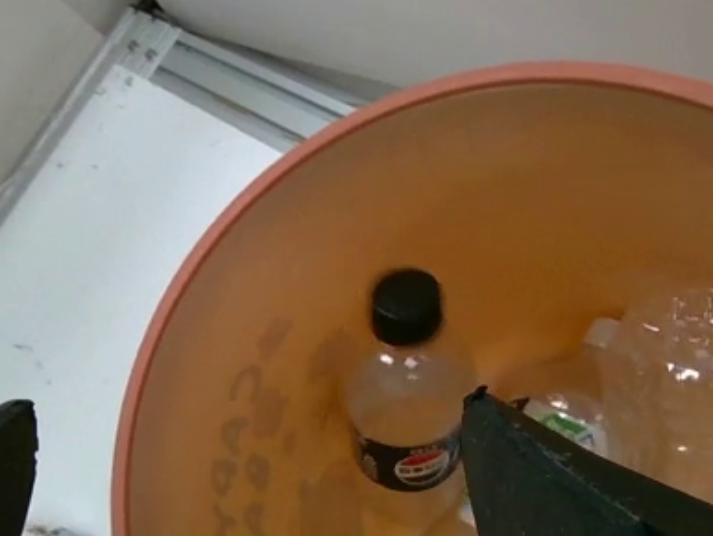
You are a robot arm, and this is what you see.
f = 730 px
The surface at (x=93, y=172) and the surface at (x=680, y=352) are 523 mm apart.
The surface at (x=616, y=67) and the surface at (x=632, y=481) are 154 mm apart.
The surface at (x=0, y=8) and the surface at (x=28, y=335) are 295 mm apart.
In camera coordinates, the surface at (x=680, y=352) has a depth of 286 mm.
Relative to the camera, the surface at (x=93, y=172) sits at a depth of 647 mm.
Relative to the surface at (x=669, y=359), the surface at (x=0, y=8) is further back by 344 mm.
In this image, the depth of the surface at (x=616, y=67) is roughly 223 mm.
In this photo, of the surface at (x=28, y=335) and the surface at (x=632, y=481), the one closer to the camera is the surface at (x=632, y=481).
